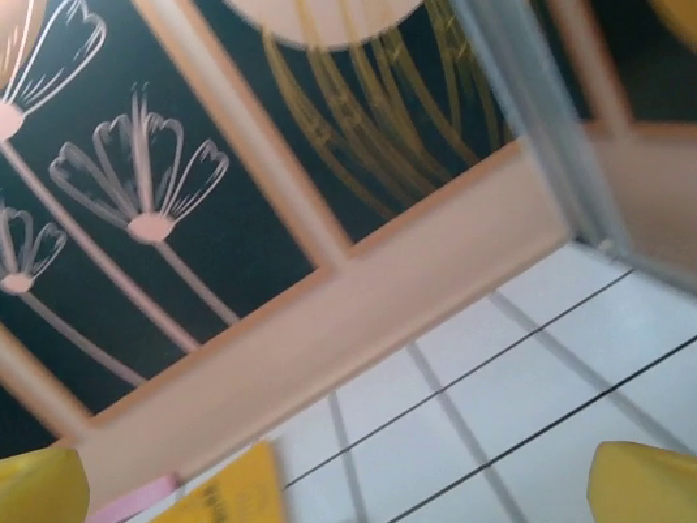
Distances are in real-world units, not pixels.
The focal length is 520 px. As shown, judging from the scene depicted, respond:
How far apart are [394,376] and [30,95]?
0.435 metres

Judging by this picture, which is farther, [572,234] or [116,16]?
[572,234]

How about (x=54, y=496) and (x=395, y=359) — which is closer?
(x=54, y=496)

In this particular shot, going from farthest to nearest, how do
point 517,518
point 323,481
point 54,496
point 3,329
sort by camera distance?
point 3,329 > point 323,481 > point 517,518 > point 54,496

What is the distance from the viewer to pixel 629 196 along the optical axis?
0.482 m

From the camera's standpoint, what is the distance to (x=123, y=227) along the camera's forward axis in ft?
1.673

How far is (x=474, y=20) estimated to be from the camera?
1.662 ft

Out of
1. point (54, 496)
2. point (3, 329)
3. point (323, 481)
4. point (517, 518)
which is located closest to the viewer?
point (54, 496)

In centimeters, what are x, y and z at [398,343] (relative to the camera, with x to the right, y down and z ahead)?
(5.4, 9.1, 56.8)

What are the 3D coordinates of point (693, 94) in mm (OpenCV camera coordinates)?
(236, -114, 365)

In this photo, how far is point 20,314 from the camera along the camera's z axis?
0.516 meters

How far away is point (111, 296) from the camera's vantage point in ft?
1.727

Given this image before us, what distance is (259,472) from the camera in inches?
18.53

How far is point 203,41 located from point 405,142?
21.7cm

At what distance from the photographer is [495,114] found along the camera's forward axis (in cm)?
53.9

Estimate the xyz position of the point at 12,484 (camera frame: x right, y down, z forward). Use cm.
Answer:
(-5.0, 3.3, 7.2)

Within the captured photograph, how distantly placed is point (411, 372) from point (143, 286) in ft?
0.948

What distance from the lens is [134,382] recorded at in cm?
55.5

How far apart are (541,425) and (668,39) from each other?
0.277 m

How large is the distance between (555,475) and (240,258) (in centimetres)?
35.2

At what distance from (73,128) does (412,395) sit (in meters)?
0.405

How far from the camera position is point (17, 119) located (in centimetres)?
46.7

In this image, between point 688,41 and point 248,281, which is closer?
point 688,41
